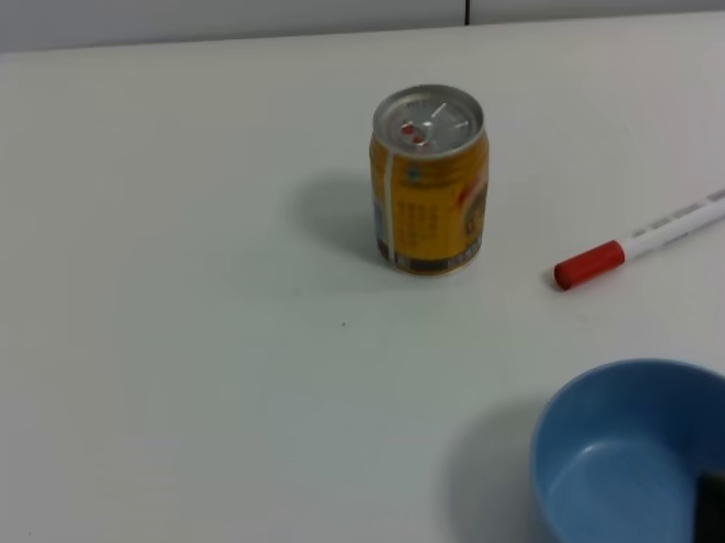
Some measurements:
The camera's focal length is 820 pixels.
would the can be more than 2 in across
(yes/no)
yes
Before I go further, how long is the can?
4.3 in
